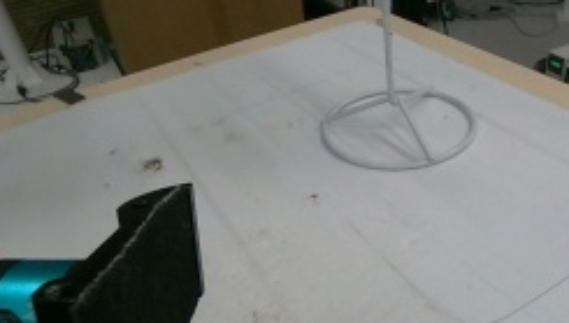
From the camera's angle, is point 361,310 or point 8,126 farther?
point 8,126

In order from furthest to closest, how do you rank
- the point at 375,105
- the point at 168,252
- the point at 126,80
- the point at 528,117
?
1. the point at 126,80
2. the point at 375,105
3. the point at 528,117
4. the point at 168,252

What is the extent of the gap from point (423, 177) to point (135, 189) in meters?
0.23

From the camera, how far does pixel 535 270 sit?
28.9 cm

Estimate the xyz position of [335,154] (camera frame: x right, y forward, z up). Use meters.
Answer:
(0.044, 0.429, 0.006)

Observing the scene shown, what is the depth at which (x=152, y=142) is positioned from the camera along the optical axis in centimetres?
49.5

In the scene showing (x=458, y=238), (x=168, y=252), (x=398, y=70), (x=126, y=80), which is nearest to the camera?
(x=168, y=252)

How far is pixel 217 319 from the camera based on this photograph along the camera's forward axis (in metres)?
0.30

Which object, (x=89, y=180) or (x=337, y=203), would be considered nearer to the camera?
(x=337, y=203)

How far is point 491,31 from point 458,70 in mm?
1968

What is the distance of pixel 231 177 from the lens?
0.42 meters

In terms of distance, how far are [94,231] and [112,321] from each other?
349mm

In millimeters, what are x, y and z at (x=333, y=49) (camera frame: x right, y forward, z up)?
(60, 619, 135)

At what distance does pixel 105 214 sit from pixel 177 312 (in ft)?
1.12

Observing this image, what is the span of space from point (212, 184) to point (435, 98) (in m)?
0.23

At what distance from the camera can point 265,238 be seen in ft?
1.17

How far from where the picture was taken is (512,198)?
13.64 inches

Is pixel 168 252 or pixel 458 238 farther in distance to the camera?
pixel 458 238

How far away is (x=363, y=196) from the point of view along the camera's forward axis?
0.38 m

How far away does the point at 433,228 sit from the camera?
1.099 ft

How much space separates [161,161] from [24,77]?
213.0cm

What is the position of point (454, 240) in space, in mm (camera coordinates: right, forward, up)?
(113, 323, -52)

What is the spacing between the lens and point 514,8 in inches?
96.51
